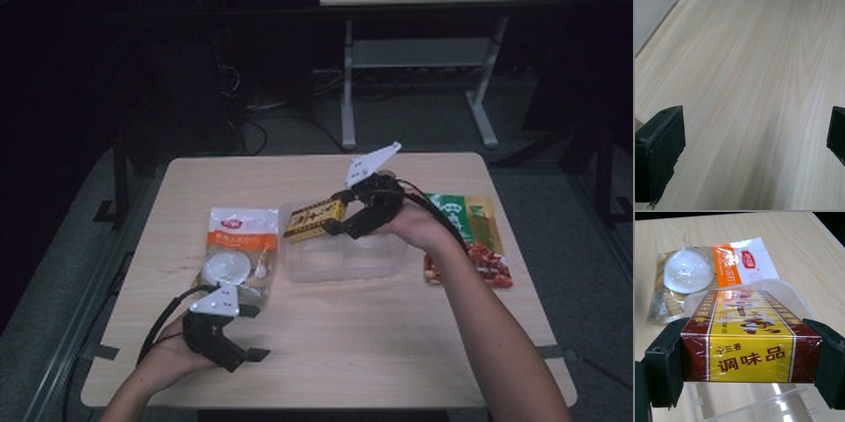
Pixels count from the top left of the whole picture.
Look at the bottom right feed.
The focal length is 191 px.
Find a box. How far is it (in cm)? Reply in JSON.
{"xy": [750, 343], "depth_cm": 7.3}
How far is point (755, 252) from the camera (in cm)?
34.9
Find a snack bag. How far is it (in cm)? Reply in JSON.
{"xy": [702, 273], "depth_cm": 31.6}
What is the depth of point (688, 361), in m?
0.076
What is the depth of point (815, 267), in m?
0.388
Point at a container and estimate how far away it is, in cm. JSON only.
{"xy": [760, 407], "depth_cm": 23.1}
